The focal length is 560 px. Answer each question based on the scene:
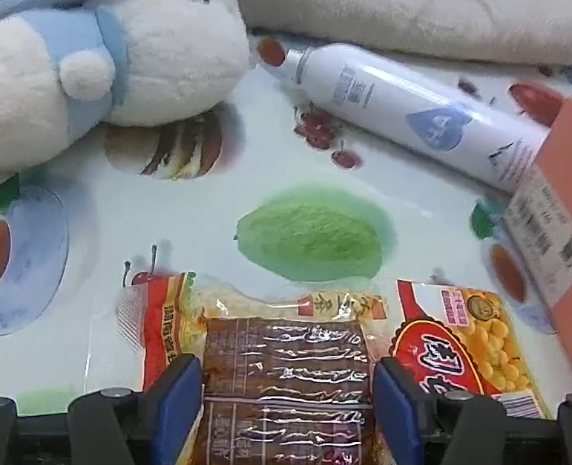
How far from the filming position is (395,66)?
0.420 m

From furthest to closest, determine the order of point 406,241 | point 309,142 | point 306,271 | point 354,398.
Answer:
point 309,142 > point 406,241 > point 306,271 > point 354,398

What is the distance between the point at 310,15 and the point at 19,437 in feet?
1.608

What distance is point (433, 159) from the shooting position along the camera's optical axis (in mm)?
443

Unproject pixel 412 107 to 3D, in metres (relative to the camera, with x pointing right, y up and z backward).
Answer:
(0.096, 0.095, -0.409)

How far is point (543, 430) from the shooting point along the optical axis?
0.090 metres

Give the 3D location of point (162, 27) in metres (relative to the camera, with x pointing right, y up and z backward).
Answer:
(-0.078, 0.130, -0.329)

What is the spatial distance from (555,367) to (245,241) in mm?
215

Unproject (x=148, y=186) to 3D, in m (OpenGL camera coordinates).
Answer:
(-0.090, 0.030, -0.355)

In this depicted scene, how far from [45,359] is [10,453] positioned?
0.196 meters

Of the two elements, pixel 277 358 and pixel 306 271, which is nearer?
pixel 277 358

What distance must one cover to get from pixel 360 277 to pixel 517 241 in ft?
0.451

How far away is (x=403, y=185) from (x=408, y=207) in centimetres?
2.3

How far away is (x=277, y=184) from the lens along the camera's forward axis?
0.381m

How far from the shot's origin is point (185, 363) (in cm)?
13.1

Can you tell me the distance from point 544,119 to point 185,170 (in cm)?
39.1

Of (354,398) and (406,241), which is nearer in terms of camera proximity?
(354,398)

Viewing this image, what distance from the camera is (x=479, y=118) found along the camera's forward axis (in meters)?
0.403

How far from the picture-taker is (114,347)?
271 mm

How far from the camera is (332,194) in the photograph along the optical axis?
0.386 m

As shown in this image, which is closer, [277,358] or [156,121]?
[277,358]

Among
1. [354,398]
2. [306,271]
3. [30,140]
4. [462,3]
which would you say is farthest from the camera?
[462,3]

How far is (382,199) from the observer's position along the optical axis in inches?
15.52
